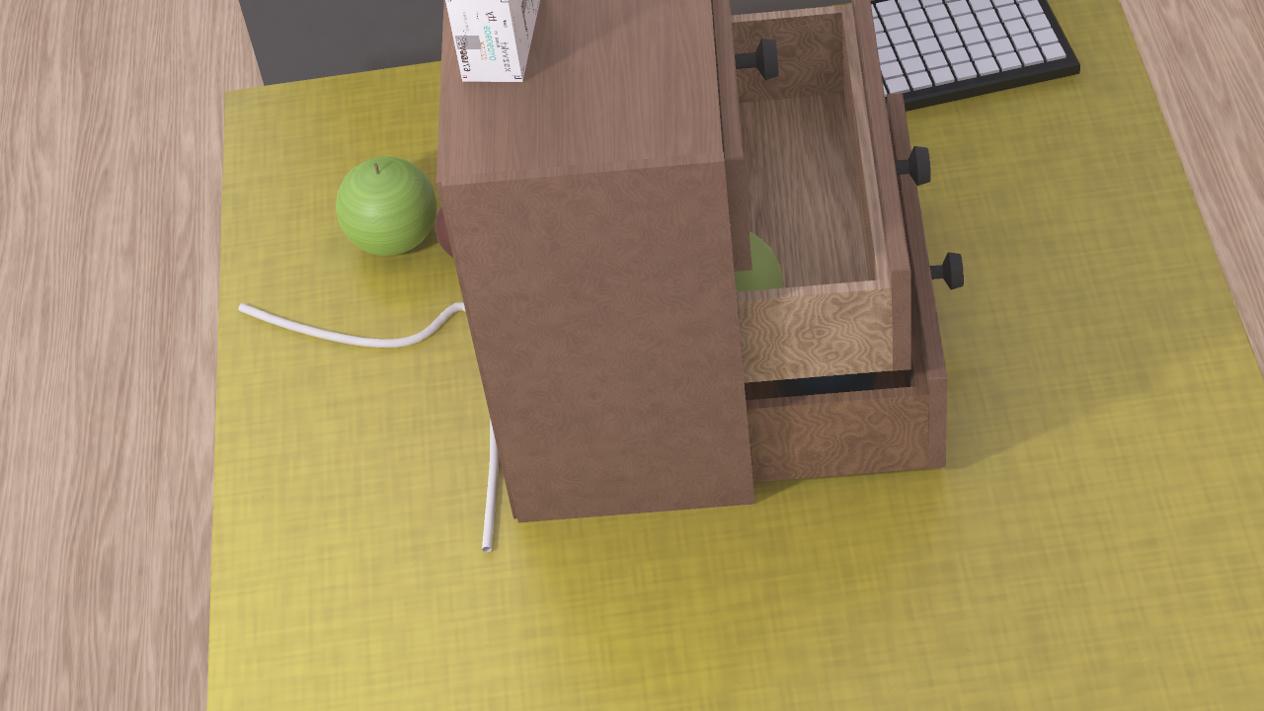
Between the spot at pixel (x=70, y=454) and the spot at pixel (x=951, y=337), what's the distance in m? Digits only.
1.35
Distance of the spot at pixel (x=408, y=696) relative to the spot at pixel (x=769, y=313) in m? Digits only.
0.36
In terms of distance from the camera, by what margin does the spot at pixel (x=983, y=208) exceed the spot at pixel (x=408, y=696) in m? Digits only.
0.24
Please tell me the depth of the spot at pixel (x=613, y=491) as seen from the camera. I need it in m. Digits only.
1.55
The spot at pixel (x=951, y=337) or the spot at pixel (x=769, y=313): which one is farther away from the camera?
spot at pixel (x=951, y=337)
Out of the spot at pixel (x=830, y=159) and the spot at pixel (x=70, y=454), which is closer in?
spot at pixel (x=830, y=159)
